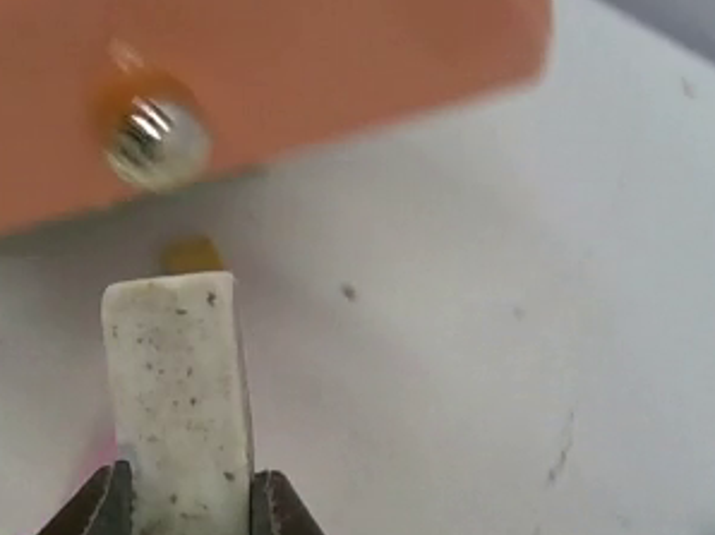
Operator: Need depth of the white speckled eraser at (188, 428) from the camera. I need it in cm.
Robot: Depth: 15.6 centimeters.
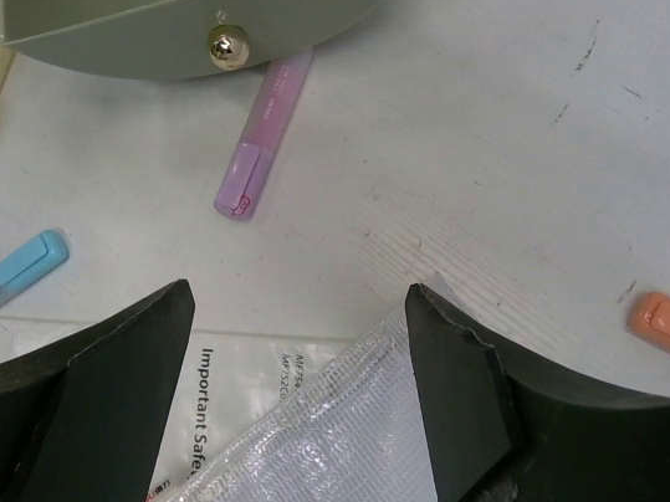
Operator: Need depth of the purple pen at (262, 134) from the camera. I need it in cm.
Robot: Depth: 28.8 centimeters.
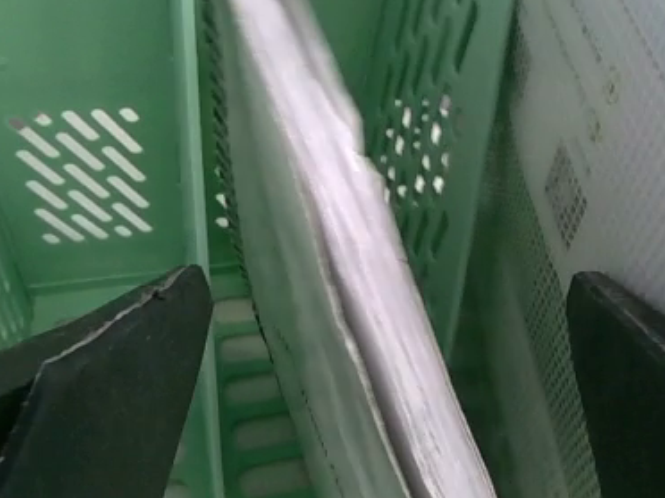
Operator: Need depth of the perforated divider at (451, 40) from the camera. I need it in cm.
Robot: Depth: 21.0 centimeters.
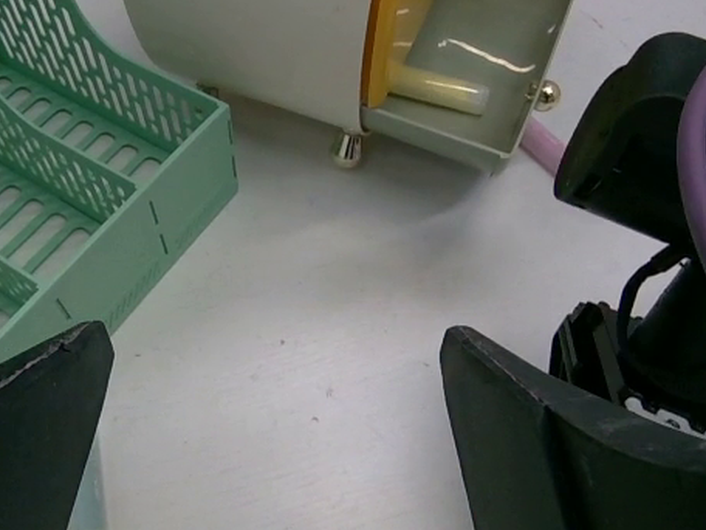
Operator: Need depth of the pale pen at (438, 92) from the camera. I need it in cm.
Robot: Depth: 47.0 centimeters.
